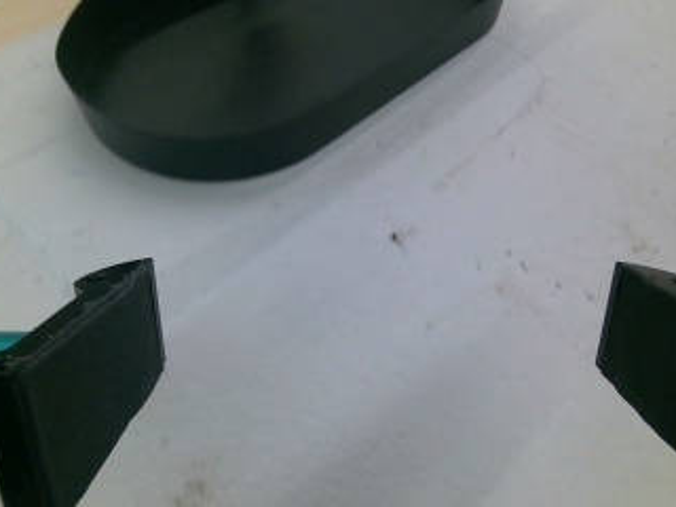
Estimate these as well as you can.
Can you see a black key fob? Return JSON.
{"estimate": false}
Find the tray. Give the pixel, then the depth in mm. Return JSON.
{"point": [269, 87], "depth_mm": 257}
